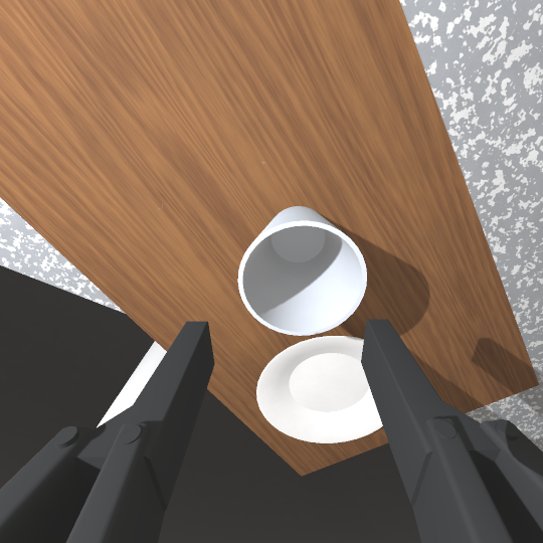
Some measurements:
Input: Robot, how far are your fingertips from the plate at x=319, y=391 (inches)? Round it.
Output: 10 inches.
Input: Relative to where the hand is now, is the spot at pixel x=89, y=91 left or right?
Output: Left.
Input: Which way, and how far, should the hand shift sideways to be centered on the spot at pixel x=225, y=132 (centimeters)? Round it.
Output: Left: 5 centimeters.
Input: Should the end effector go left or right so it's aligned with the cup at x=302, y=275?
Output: Right.
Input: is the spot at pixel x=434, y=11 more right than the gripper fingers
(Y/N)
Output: Y.
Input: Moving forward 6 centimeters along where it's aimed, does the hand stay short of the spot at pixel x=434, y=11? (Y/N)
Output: Y.
